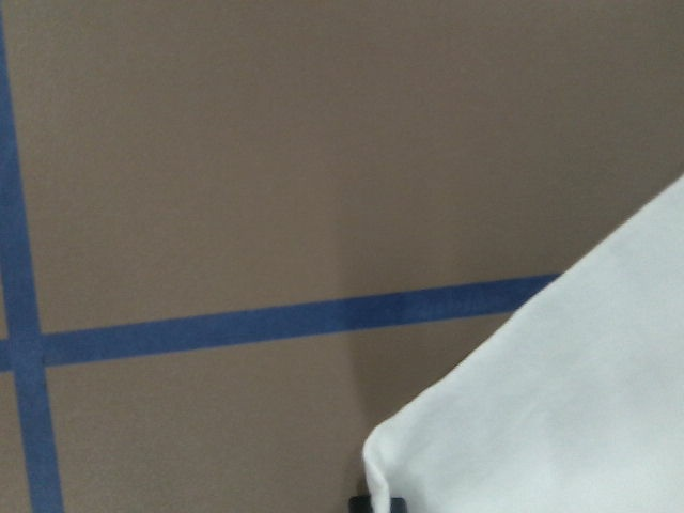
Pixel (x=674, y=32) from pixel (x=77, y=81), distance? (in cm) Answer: Best guess: 17.6 centimeters.
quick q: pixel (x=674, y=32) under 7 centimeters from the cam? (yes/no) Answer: No.
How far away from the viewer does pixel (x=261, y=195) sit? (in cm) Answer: Roughly 14.7 centimeters.
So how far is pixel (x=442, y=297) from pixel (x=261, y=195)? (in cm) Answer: Somewhere around 6.2 centimeters.
